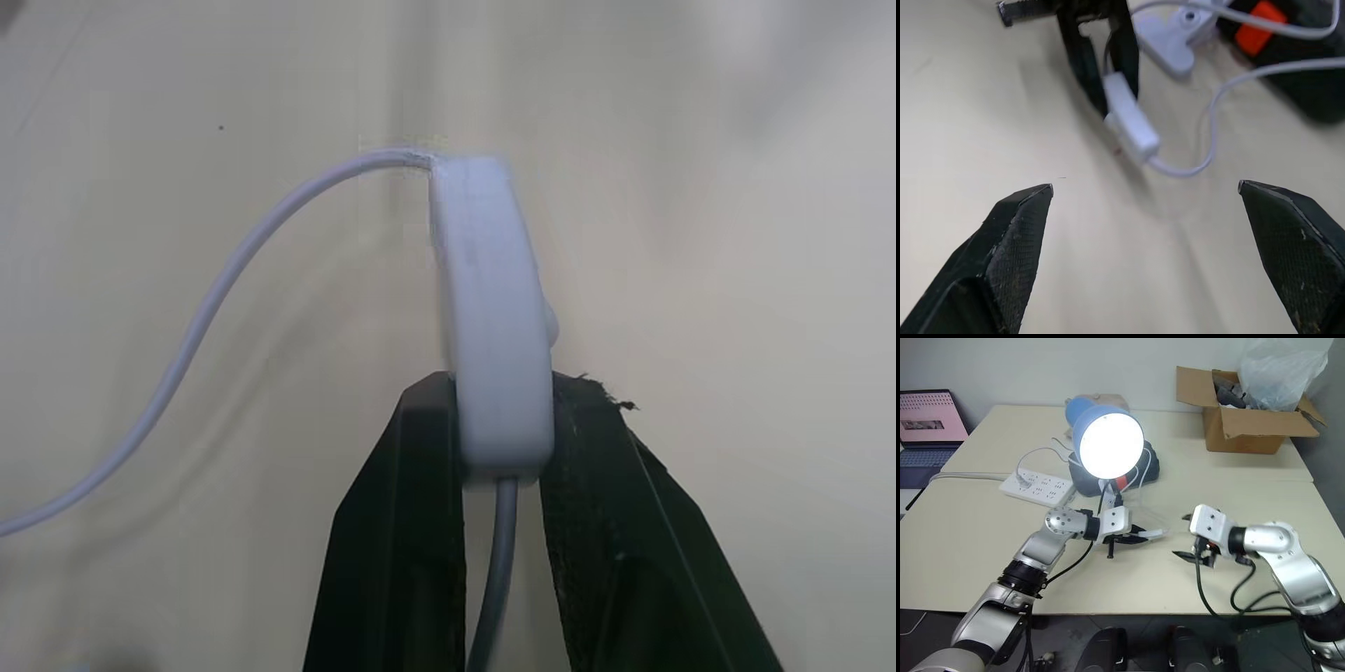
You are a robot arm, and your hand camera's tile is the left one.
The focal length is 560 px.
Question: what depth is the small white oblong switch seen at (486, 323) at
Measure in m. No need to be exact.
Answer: approximately 0.08 meters

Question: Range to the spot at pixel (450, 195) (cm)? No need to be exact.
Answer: approximately 9 centimeters

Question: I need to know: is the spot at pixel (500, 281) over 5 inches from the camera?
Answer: no

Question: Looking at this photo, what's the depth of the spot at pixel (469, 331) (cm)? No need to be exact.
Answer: approximately 8 centimeters

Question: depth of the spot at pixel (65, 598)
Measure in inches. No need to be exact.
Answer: approximately 6 inches

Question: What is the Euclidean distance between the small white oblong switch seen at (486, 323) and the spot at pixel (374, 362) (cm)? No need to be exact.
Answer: approximately 8 centimeters

